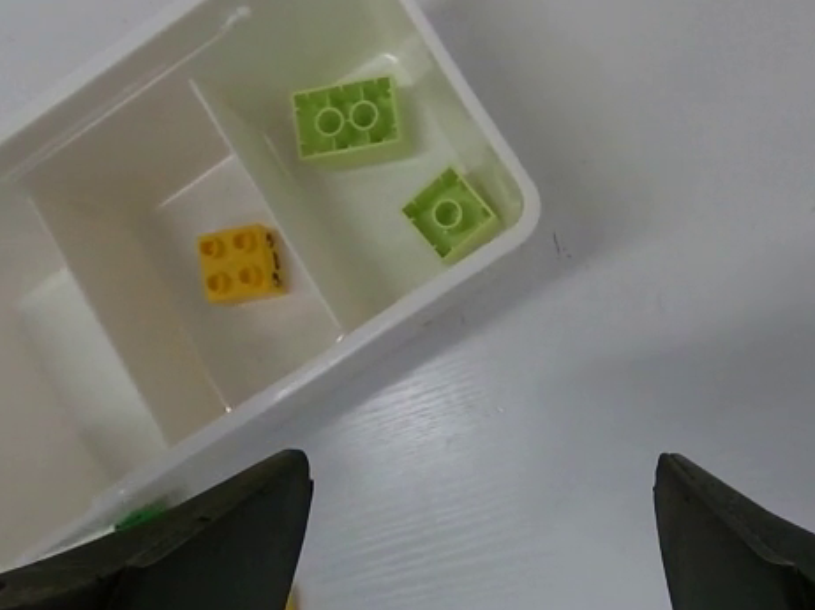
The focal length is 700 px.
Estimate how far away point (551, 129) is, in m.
0.327
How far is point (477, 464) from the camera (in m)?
0.335
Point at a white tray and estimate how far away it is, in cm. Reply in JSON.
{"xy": [85, 371], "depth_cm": 35.3}
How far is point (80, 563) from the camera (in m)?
0.085
